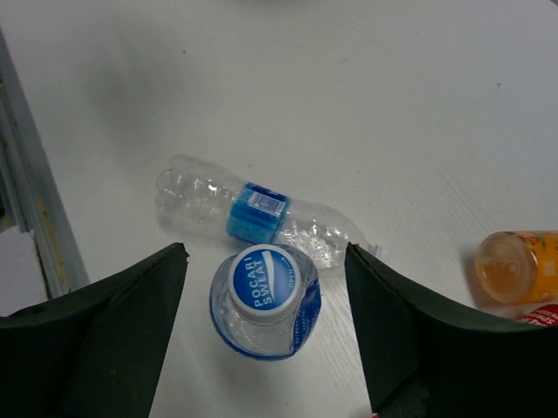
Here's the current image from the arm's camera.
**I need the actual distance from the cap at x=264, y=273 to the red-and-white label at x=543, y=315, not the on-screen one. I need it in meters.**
0.275 m

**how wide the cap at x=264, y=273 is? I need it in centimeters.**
3.0 cm

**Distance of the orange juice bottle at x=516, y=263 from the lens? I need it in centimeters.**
28.2 cm

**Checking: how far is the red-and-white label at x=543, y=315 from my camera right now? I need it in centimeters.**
28.2 cm

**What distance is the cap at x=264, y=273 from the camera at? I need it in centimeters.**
14.0 cm

